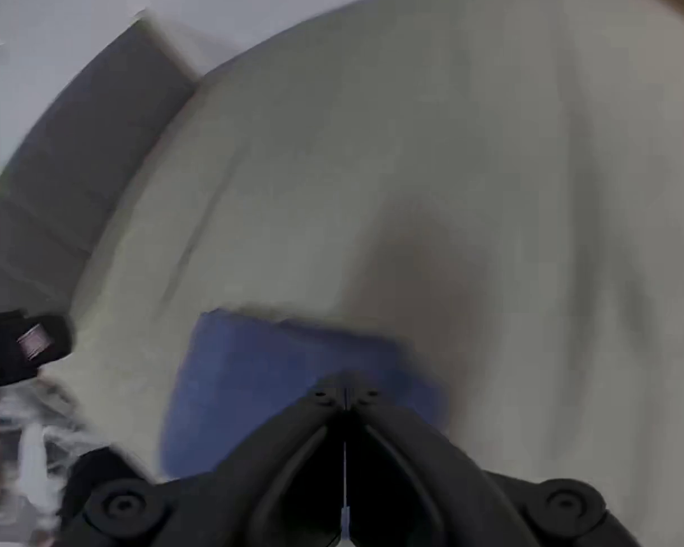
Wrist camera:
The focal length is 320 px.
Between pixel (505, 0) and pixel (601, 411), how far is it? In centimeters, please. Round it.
My estimate is 70cm.
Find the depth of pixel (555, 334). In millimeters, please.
Maybe 190mm.
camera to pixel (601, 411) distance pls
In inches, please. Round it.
Maybe 6in.
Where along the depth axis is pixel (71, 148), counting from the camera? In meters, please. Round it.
0.63m.
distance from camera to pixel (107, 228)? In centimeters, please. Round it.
Pixel (107, 228) sits about 71cm away.
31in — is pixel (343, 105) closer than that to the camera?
yes
